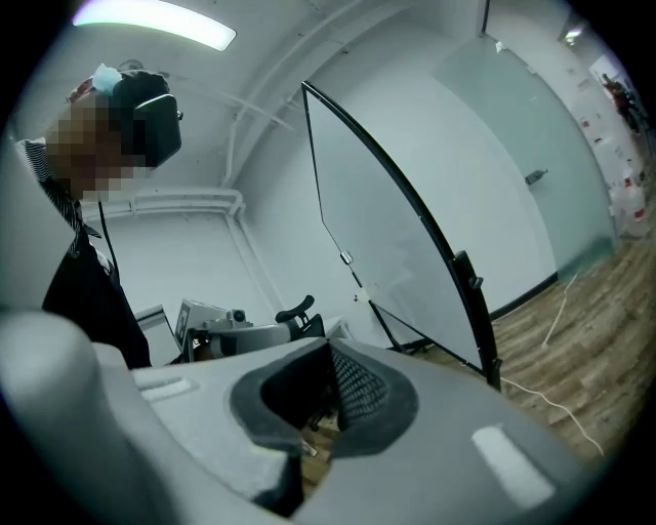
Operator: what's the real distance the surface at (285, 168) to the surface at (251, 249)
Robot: Around 1.12m, point to point.
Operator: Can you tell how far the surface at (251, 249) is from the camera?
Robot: Estimated at 1.96m.
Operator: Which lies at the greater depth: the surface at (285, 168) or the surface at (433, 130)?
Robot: The more distant is the surface at (285, 168).
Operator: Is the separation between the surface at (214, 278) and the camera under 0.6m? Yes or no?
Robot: No
